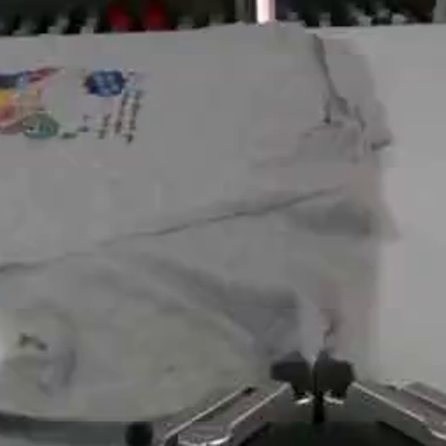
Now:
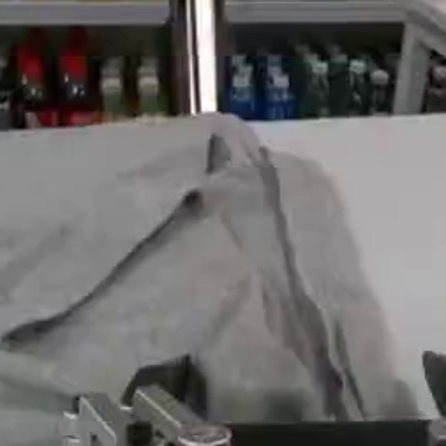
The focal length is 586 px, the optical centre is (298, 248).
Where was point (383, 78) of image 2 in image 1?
hidden
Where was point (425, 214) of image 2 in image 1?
[421, 72]
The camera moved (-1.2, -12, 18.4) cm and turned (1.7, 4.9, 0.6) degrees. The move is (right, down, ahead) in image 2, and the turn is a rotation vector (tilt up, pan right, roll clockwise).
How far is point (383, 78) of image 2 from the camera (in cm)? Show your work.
Match in image 1: hidden, so can't triangulate
Depth by eye ≈ 123.5 cm
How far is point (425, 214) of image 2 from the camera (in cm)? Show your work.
Match in image 1: (421, 72)
Lens distortion: small
Without the rotation = (421, 72) rotated by (-1.7, -4.9, -0.6) degrees = (367, 92)
Shift in y = 92 - 214 = -122 px
Pixels from centre = 92 - 248 = -156 px
Depth = (focal length · move down - pixels from centre · move ahead) / shift = (586 · (-12) - (-156) · 18.4) / (-122) = (-7032 - (-2870.4)) / (-122) = -4161.6 / (-122) = 34.1 cm
